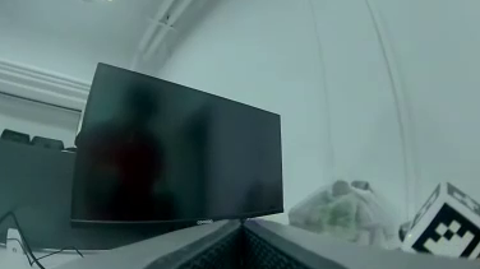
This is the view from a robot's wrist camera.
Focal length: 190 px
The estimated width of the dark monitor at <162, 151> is 35.4 centimeters.
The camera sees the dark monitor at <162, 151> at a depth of 44.7 centimeters.
